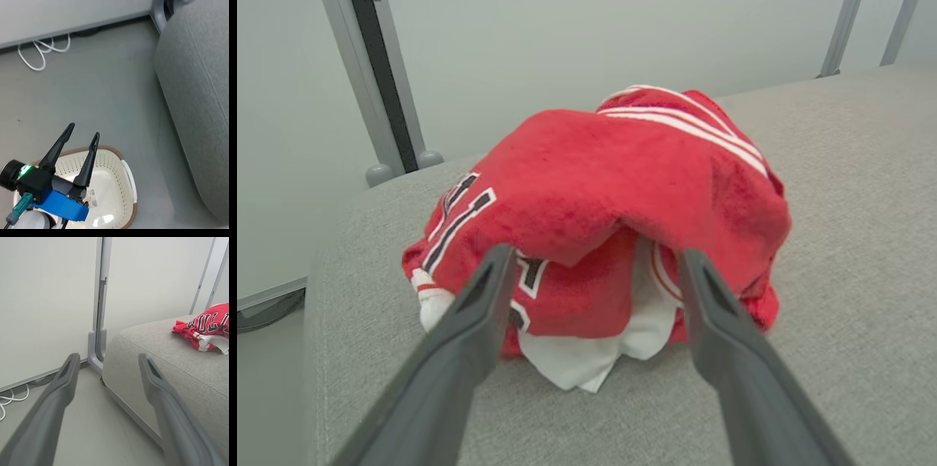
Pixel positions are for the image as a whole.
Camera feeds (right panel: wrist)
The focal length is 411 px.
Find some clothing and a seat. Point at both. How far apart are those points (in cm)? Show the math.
Clothing: pixel (612, 183), depth: about 14.7 cm
Seat: pixel (905, 275), depth: about 27.5 cm
Difference across the image: about 21.1 cm
Depth difference = 27.5 - 14.7 = 12.8 cm
Total distance = sqrt(difference across the image^2 + depth difference^2) = sqrt(21.1^2 + 12.8^2) = 24.7 cm
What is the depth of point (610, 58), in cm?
76.6
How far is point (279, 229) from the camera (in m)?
0.619
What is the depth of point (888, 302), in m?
0.257
